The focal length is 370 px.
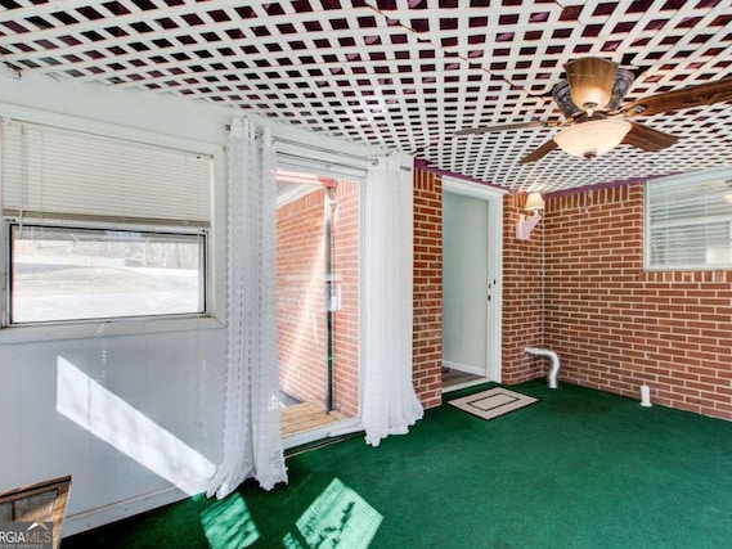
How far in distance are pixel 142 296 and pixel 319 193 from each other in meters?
1.62

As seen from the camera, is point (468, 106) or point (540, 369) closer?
point (468, 106)

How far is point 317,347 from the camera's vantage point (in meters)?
3.31

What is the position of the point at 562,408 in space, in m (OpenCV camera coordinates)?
(1.84, 1.24, 3.38)

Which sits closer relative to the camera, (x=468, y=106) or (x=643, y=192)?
(x=468, y=106)

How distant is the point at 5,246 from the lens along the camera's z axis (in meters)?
1.83

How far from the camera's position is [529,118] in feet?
7.39

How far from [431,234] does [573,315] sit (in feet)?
6.87

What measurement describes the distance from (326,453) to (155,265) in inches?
65.5

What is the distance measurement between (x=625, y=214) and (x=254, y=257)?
3.66 meters

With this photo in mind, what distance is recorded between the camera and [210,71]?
6.00 ft

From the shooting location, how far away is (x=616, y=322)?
374 cm

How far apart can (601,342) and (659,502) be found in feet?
7.02

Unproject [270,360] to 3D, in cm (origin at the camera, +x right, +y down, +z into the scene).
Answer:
(-57, 52, 229)

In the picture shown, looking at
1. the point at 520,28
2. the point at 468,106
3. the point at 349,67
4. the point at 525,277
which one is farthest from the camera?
the point at 525,277

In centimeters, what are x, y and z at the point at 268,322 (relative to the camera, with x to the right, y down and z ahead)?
(-59, 29, 228)

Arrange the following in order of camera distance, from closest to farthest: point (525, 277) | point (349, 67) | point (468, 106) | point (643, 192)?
point (349, 67) < point (468, 106) < point (643, 192) < point (525, 277)

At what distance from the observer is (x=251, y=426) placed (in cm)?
229

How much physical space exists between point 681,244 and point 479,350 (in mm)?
2258

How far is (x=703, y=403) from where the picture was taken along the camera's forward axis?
320cm

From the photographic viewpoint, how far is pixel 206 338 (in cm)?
223

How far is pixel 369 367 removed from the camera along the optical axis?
286 centimetres

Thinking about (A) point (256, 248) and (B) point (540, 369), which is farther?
(B) point (540, 369)
